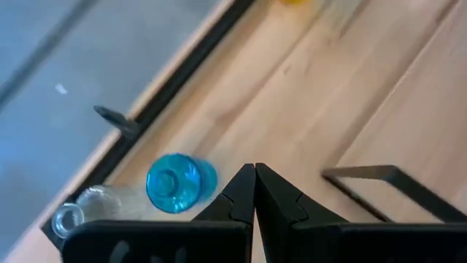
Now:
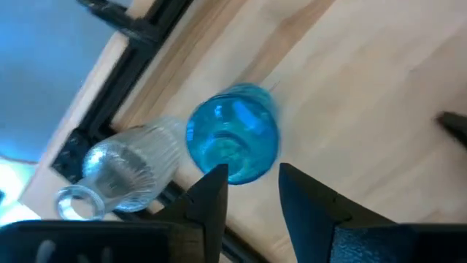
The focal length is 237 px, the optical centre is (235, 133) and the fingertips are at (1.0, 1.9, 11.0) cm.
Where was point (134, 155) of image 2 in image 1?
[112, 196]
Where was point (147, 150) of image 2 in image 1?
[121, 194]
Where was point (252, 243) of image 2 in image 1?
out of view
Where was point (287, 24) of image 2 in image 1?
[221, 120]
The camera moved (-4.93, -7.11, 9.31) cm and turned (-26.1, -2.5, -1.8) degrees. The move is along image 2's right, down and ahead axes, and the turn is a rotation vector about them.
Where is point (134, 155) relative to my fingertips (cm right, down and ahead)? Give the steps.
Same point in image 1: (112, 196)
Lens distortion: small
Without the rotation = (112, 196) rotated by (26.1, 2.5, 1.8) degrees = (126, 82)
Disparity in y = 82 − 155 = -73 px
Pixels from centre = 82 − 133 = -51 px
Depth = (focal length × move down − pixels from centre × move ahead) / disparity = (237 × (-7.11) − (-51) × 9.31) / (-73) = (-1685.07 − (-474.81)) / (-73) = -1210.26 / (-73) = 16.6 cm
Right of the camera = (x − centre x) × depth / focal length = (134 − 235) × 16.6 / 237 = -7.1 cm
Down from the camera = (y − centre y) × depth / focal length = (155 − 133) × 16.6 / 237 = 1.5 cm
Offset = (right, down, depth) − fingertips = (-7.1, 1.5, 16.6) − (1.0, 1.9, 11.0) = (-8.1, -0.4, 5.6) cm
Between the fingers? no
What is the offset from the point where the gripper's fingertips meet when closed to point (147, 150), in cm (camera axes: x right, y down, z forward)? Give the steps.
Same point in image 1: (121, 194)
Lens distortion: small
Without the rotation = (121, 194) rotated by (26.1, 2.5, 1.8) degrees = (134, 81)
Disparity in y = 81 − 150 = -69 px
Pixels from centre = 81 − 133 = -52 px
Depth = (focal length × move down − pixels from centre × move ahead) / disparity = (237 × (-7.11) − (-52) × 9.31) / (-69) = (-1685.07 − (-484.12)) / (-69) = -1200.95 / (-69) = 17.4 cm
Right of the camera = (x − centre x) × depth / focal length = (147 − 235) × 17.4 / 237 = -6.5 cm
Down from the camera = (y − centre y) × depth / focal length = (150 − 133) × 17.4 / 237 = 1.2 cm
Offset = (right, down, depth) − fingertips = (-6.5, 1.2, 17.4) − (1.0, 1.9, 11.0) = (-7.5, -0.7, 6.4) cm
Between the fingers? no
